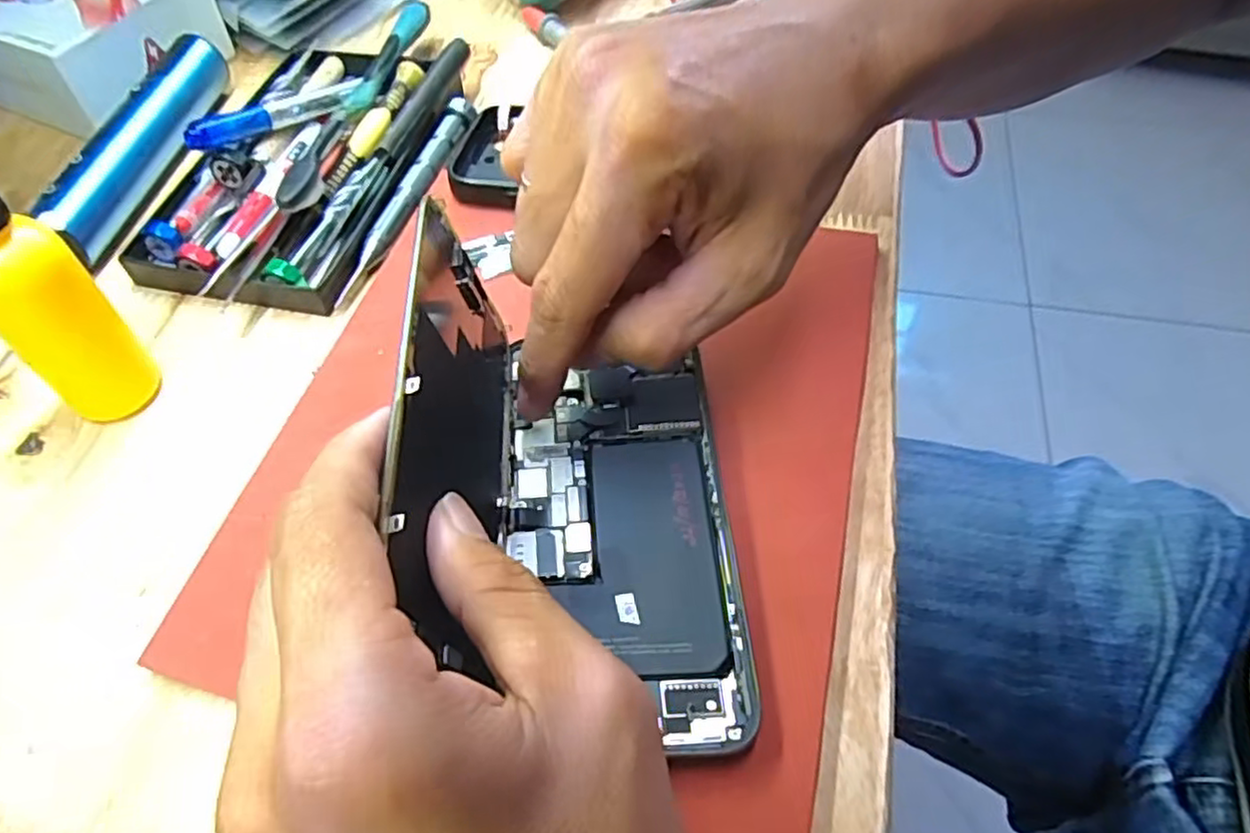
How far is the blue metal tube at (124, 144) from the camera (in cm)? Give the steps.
Opposite edges: (220, 53), (62, 238)
True span ≈ 11.7 cm
Apparent span = sqrt((220 - 62)^2 + (238 - 53)^2) = 243 px
Focal length ≈ 710 px
Depth = focal length * true span / apparent span = 710 * 11.7 / 243 = 34.2 cm
